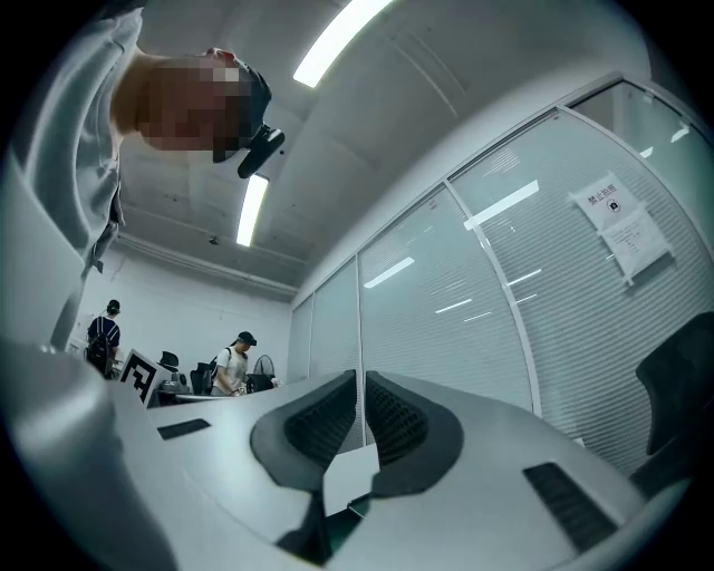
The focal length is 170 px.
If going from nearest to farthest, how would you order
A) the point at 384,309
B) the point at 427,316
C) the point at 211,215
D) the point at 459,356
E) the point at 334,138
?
the point at 459,356 → the point at 427,316 → the point at 384,309 → the point at 334,138 → the point at 211,215

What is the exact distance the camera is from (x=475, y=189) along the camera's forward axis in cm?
93.9

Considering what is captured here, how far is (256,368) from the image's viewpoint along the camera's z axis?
275.8cm

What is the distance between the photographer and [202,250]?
313.5 centimetres

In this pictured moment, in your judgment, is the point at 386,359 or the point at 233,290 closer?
the point at 386,359

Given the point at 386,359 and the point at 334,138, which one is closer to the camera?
the point at 386,359

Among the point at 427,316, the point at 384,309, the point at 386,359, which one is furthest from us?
the point at 384,309

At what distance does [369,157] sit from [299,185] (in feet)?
3.949

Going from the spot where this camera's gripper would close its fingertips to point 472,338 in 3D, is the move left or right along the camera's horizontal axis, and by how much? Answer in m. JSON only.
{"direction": "right", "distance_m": 0.610}

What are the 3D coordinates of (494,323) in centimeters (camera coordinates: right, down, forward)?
(68.5, 18.7, 70.3)

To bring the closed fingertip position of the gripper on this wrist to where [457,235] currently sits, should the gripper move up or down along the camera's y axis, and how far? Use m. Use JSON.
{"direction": "up", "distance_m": 0.389}

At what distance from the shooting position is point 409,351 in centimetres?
106.6

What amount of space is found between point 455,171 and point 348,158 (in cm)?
168.3

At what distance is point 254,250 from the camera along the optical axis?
3352 millimetres

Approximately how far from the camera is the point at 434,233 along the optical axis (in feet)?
3.798

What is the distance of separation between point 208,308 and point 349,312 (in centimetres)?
320.7

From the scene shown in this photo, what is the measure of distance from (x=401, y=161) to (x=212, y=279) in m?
4.234

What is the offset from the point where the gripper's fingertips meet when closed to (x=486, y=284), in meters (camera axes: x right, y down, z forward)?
(0.701, -0.063, 0.677)

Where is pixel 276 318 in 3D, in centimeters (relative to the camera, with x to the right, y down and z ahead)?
(-183.2, 70.5, 350.9)

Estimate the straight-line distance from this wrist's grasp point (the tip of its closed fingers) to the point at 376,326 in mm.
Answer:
1327

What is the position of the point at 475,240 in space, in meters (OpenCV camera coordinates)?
(0.714, -0.283, 0.887)

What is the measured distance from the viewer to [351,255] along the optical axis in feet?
6.678

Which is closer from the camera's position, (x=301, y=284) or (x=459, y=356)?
(x=459, y=356)

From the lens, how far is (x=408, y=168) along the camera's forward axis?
1598 mm

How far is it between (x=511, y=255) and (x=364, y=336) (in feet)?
4.080

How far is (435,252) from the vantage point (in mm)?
1112

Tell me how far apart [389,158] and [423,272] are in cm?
183.9
